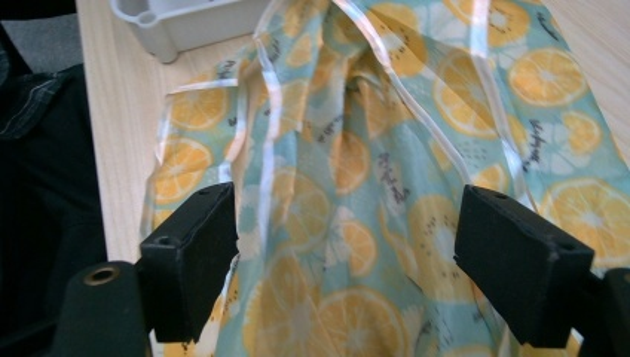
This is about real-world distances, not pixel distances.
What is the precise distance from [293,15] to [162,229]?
7.71 inches

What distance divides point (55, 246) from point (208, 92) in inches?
6.70

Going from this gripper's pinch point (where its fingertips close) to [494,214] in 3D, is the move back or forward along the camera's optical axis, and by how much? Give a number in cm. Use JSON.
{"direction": "back", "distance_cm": 3.1}

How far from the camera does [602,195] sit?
19.1cm

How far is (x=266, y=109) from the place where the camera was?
0.219 metres

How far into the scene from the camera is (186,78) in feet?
0.839

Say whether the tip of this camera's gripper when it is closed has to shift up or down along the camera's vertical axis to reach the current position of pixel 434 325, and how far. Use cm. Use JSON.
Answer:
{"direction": "down", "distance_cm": 5.2}

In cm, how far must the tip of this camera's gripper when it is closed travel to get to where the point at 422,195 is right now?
6.0

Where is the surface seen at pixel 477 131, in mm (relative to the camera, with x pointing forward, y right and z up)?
(171, 87, 25)

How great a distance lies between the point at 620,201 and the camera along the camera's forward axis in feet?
0.618

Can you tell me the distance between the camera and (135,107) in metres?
0.244

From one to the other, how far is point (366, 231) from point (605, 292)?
13.7 cm

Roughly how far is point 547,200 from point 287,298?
164 millimetres

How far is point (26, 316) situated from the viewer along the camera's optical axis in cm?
21.8

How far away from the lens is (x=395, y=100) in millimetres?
185

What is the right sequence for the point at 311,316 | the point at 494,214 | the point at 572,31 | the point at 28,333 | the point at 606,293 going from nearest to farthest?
the point at 606,293, the point at 494,214, the point at 311,316, the point at 28,333, the point at 572,31

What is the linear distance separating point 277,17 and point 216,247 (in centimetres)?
19.6

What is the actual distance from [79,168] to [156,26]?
0.149 metres

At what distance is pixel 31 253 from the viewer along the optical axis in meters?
0.237

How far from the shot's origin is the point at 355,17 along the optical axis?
192 mm

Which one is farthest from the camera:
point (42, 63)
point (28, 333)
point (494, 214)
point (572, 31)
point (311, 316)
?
point (42, 63)

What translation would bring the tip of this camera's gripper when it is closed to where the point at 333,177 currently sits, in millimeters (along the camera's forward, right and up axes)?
(83, 2, 7)

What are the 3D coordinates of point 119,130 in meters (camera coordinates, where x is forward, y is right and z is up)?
(0.236, -0.143, 0.035)

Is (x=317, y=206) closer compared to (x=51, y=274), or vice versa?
(x=317, y=206)

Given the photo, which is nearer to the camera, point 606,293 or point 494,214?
point 606,293

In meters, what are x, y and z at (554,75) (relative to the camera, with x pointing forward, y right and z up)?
(0.233, 0.174, 0.075)

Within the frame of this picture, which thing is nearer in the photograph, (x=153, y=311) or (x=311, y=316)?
(x=153, y=311)
